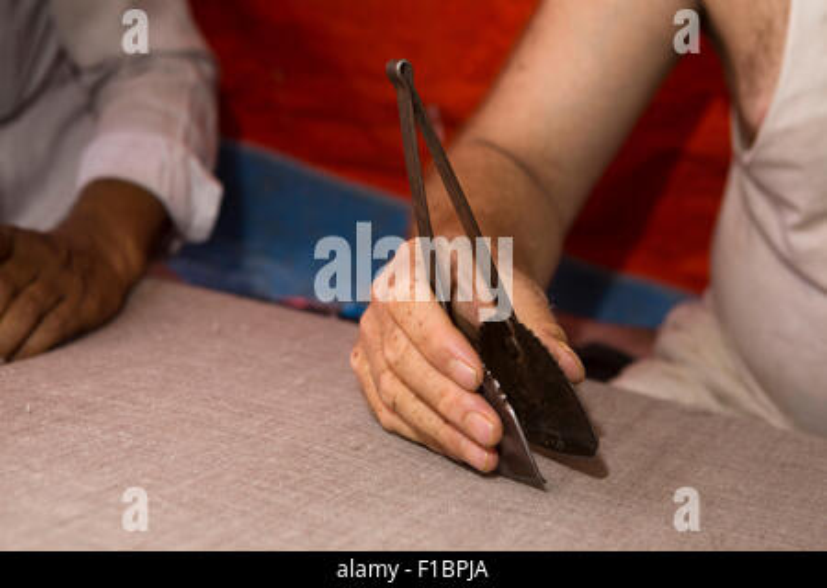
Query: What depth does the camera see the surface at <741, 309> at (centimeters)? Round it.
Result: ~87 centimeters
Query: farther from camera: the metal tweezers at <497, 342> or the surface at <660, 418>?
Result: the surface at <660, 418>
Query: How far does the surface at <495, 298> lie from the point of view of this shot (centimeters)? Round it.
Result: ~65 centimeters
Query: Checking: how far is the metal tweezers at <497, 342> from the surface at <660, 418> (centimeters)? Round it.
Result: ~15 centimeters
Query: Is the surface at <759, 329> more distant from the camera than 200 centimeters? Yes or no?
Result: no
